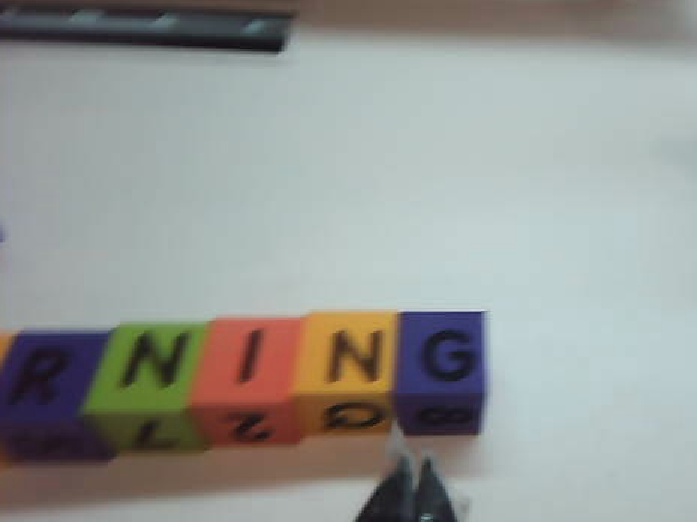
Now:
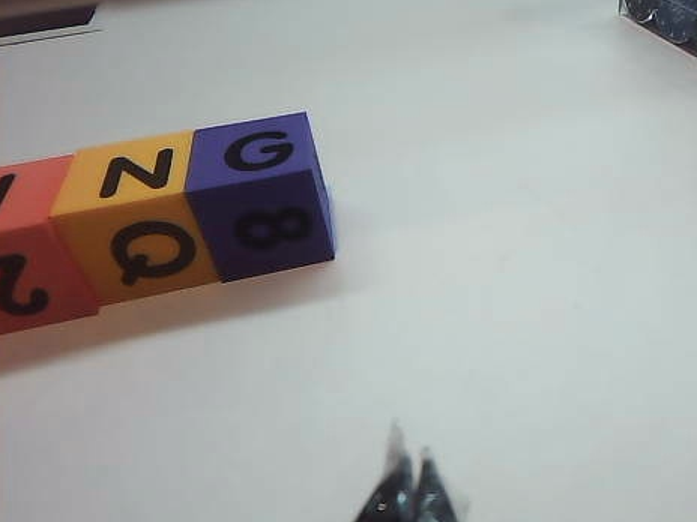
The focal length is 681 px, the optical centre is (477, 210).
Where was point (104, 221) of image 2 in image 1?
[326, 400]
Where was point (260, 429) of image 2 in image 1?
out of view
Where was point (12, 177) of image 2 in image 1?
[258, 335]
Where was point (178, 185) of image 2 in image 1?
[386, 381]
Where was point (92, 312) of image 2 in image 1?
[297, 442]
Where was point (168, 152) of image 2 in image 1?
[379, 335]
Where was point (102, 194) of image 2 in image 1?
[329, 379]
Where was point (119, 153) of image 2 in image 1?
[341, 327]
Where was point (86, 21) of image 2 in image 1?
[278, 47]
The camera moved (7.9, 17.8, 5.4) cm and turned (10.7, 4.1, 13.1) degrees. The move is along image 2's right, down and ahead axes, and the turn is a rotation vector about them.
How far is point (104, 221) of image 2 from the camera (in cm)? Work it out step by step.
Same point in image 1: (326, 400)
Lens distortion: small
Without the rotation = (326, 400) rotated by (-10.7, -4.1, -13.1) degrees = (327, 589)
Disparity in y = 589 - 221 = 368 px
Pixels from centre = 589 - 210 = 379 px
Depth = (focal length × move down - pixels from centre × move ahead) / disparity = (681 × 17.8 - 379 × 5.4) / 368 = (12121.8 - 2046.6) / 368 = 10075.2 / 368 = 27.4 cm
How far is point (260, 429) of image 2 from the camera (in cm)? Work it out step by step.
Same point in image 1: out of view, so can't triangulate
Depth ≈ 24.4 cm
